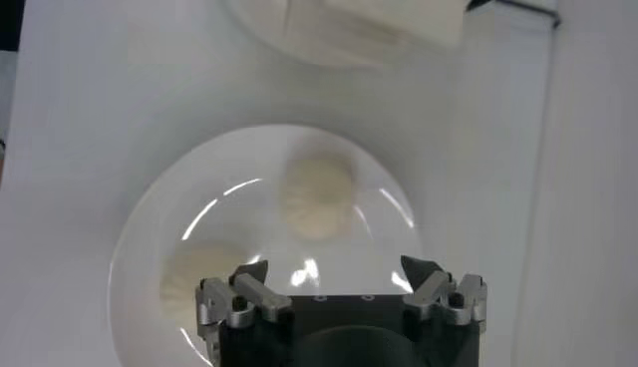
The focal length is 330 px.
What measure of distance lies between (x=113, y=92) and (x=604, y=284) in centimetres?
56.1

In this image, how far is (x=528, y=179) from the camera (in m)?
0.475

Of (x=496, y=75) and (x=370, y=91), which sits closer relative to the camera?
(x=370, y=91)

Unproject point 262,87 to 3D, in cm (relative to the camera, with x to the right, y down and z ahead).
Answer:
(-6.1, -10.6, 34.1)

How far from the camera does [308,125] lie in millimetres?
357

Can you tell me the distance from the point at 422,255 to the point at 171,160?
299 millimetres

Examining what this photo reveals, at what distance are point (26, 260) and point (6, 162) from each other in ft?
0.279

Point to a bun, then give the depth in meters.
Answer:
(318,195), 0.357 meters

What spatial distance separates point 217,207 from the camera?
32.4 centimetres

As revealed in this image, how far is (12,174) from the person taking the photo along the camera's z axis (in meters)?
0.275

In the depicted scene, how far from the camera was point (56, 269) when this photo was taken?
28.6cm

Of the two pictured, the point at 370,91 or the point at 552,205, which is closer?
the point at 370,91

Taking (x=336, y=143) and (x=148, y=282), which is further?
(x=336, y=143)

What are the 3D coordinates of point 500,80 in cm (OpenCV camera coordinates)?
(24.8, -15.1, 45.1)

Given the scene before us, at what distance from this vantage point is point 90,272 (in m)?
0.294

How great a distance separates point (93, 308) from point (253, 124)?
0.746 feet

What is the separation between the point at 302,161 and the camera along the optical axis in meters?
0.347

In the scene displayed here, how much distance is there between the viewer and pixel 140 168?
0.306 meters
